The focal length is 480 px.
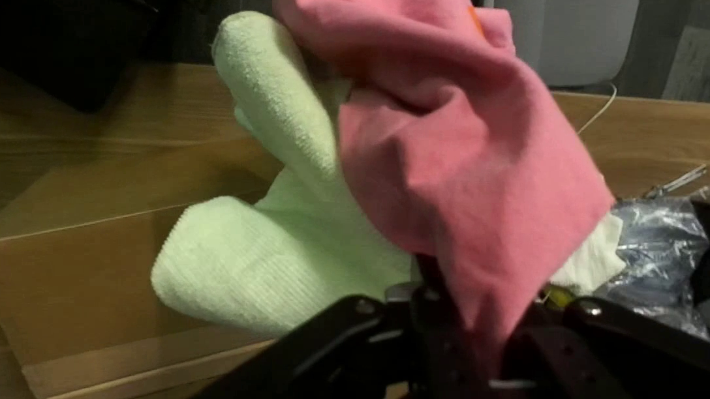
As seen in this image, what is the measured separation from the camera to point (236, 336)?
1.708 feet

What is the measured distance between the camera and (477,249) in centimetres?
12.4

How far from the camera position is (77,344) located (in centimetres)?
48.2

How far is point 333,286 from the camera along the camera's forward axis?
0.162 meters

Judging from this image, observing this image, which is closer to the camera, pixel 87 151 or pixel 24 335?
pixel 24 335

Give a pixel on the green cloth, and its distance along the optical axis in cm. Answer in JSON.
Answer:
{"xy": [277, 254], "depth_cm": 16.6}

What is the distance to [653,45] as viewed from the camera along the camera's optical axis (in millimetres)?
1699

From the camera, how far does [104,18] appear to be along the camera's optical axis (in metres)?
0.532

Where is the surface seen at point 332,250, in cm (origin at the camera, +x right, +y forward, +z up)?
(-0.8, 16.7, -1.8)

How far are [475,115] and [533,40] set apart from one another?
36.0 cm

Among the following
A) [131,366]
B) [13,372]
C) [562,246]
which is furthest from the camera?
[13,372]

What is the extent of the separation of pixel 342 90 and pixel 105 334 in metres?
0.445

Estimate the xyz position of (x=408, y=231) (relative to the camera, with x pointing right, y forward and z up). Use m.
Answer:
(0.016, 0.145, -0.010)

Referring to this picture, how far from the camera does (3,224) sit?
47.0cm

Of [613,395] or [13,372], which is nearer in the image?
[613,395]

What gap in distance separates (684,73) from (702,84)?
103 mm

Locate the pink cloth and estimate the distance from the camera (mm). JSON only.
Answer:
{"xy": [460, 149], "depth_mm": 139}

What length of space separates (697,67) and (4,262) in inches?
84.16

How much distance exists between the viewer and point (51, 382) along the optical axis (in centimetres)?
48.9
